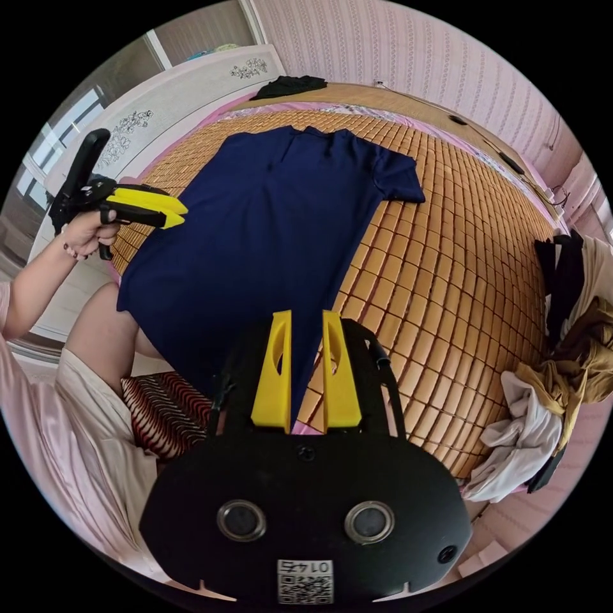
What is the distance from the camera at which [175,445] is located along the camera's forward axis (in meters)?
0.197

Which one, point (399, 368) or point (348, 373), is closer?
point (348, 373)

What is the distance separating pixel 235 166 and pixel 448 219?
1.512 feet

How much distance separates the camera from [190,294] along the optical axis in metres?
0.250

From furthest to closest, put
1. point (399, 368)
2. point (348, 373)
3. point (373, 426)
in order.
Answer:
point (399, 368)
point (348, 373)
point (373, 426)

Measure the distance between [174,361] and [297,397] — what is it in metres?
0.216

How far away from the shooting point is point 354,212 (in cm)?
25.1

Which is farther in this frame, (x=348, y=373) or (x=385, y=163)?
(x=385, y=163)

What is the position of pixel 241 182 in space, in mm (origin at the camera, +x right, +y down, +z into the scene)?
(-138, -271, 301)

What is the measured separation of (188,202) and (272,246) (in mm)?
272

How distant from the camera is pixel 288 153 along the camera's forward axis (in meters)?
0.311

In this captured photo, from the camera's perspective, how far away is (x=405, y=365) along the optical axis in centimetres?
19.0

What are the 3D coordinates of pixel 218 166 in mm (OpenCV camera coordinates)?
(-226, -367, 328)

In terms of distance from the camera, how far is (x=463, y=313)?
193 millimetres

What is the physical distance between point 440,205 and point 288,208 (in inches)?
11.07

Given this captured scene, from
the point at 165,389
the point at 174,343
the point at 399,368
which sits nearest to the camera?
the point at 399,368

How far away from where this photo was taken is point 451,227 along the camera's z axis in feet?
0.747

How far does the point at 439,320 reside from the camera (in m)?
0.195

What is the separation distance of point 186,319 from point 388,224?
0.347 meters

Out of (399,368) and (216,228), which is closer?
(399,368)

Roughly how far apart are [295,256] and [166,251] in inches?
10.57

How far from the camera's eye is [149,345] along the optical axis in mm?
429

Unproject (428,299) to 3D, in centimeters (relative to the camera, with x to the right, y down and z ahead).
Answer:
(15.7, -1.8, 20.5)
